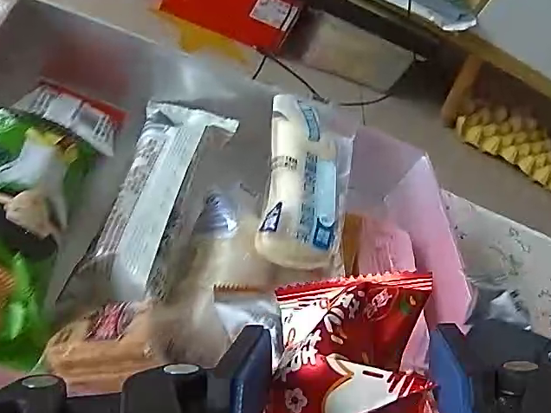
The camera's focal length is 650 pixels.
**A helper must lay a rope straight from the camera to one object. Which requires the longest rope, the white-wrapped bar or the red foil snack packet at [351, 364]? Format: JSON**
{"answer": "the white-wrapped bar"}

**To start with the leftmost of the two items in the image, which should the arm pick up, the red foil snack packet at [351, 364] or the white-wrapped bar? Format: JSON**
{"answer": "the white-wrapped bar"}

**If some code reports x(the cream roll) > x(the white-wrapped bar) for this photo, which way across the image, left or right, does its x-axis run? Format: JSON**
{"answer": "right"}

